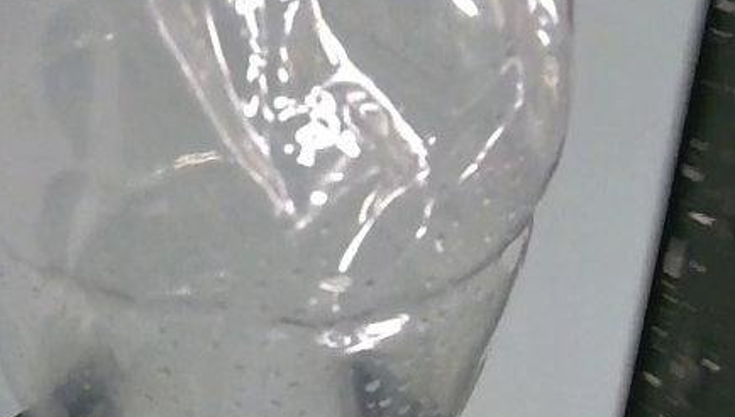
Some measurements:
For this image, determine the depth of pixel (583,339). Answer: It's about 28.9 cm away.
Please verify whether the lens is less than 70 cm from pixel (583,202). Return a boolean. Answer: true
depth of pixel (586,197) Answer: It's about 29.9 cm away.
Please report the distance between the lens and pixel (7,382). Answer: Estimated at 27.8 cm.
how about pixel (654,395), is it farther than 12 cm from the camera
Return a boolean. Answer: true
